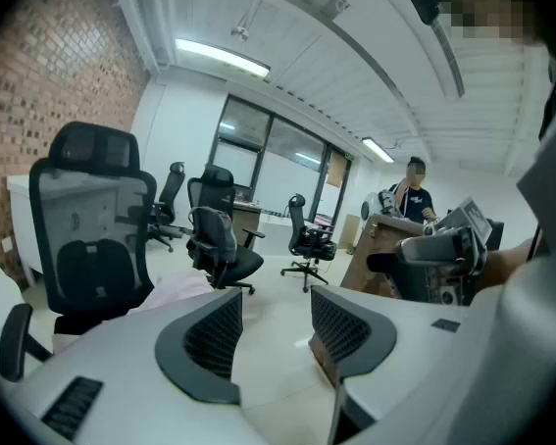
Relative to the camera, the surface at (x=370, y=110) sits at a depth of 1.98m.
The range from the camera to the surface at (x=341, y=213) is 4.08m.
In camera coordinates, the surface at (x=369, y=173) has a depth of 3.92m.
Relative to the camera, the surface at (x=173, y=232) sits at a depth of 2.01m.
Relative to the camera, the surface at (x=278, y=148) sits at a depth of 2.91m.
